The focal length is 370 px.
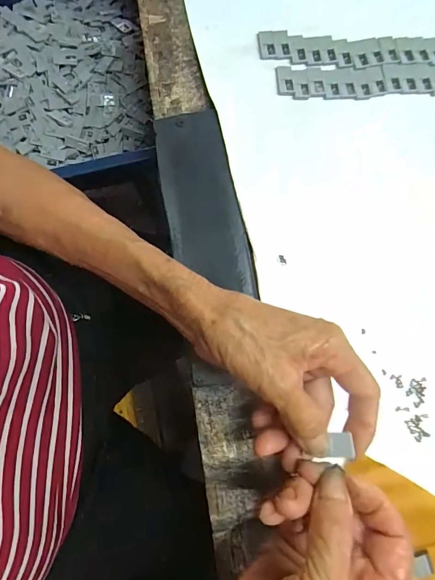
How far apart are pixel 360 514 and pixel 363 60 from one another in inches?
13.54

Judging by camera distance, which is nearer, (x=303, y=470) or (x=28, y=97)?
(x=303, y=470)

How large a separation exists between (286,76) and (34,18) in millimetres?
379

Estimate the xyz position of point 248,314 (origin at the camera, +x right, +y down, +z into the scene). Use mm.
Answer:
(16, 12, 199)

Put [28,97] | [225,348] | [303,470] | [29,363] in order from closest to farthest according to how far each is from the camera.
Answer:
[225,348] < [303,470] < [29,363] < [28,97]

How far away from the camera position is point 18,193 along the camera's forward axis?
0.238 m

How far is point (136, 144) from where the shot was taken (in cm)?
43.5

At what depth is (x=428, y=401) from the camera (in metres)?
0.289

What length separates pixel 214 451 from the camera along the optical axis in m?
0.278

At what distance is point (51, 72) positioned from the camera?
422mm

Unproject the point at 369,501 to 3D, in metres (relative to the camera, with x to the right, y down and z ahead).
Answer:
(0.080, 0.111, 0.214)

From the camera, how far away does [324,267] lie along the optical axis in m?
0.301

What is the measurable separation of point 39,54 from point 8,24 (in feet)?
0.266

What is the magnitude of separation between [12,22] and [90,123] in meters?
0.206

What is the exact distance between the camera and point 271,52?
0.313 metres

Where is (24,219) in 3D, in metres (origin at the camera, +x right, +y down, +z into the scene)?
(-0.131, -0.048, 0.240)

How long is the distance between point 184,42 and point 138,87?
145 mm

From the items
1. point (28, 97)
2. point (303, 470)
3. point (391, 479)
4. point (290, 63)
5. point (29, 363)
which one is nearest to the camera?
point (303, 470)

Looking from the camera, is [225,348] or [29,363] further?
[29,363]

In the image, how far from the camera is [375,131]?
0.314m

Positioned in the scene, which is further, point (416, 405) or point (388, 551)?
point (416, 405)

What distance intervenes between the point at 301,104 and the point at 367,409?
246 mm

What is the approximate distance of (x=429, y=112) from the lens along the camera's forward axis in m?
0.317
